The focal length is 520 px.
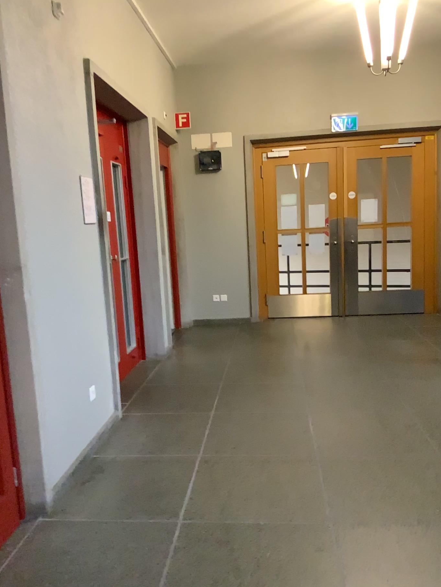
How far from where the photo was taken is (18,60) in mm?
2436

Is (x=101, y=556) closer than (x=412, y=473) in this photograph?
Yes

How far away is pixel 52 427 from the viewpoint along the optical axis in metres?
2.66

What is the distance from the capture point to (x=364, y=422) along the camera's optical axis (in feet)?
11.3

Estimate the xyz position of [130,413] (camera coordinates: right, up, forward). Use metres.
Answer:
(-0.66, -0.88, 3.80)

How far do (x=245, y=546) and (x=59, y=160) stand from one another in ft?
7.19

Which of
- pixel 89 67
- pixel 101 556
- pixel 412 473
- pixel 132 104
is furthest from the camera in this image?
pixel 132 104

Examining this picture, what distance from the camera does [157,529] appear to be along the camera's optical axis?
2350 mm

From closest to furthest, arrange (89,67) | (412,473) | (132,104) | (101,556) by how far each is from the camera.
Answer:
1. (101,556)
2. (412,473)
3. (89,67)
4. (132,104)

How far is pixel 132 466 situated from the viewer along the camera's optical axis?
2977mm

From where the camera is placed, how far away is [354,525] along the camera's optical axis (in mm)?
2329

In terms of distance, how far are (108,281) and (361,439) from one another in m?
2.09

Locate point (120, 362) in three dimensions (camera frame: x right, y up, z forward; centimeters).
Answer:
(-88, -61, 459)

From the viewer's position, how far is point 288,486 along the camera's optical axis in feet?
8.83

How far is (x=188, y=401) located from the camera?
3.99 m

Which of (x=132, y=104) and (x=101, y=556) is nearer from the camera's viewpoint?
(x=101, y=556)

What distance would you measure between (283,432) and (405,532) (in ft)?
3.84

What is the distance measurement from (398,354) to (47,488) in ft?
11.4

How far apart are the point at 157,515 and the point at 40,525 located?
0.55 metres

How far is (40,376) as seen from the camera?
2510 millimetres

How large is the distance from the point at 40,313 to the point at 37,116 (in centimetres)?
100

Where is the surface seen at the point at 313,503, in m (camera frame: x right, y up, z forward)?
(0.45, -1.02, 2.52)
